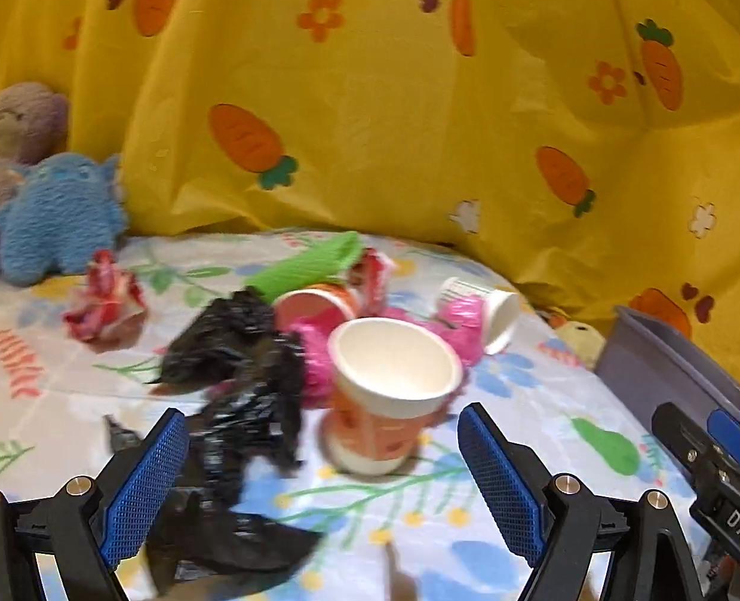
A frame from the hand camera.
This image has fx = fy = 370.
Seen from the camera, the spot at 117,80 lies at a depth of 35 centimetres.
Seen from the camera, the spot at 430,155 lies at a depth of 46 centimetres.
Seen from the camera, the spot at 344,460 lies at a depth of 21 centimetres.
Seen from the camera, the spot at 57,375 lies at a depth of 20 centimetres.
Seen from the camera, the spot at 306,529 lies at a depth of 17 centimetres.
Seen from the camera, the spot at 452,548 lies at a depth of 17 centimetres.
